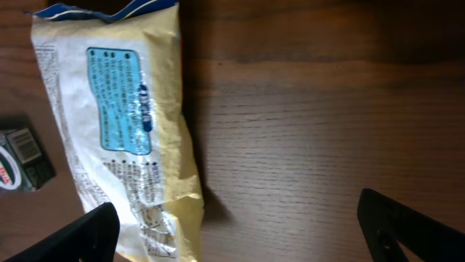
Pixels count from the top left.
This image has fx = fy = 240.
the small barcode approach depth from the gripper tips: 125 millimetres.
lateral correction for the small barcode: Left.
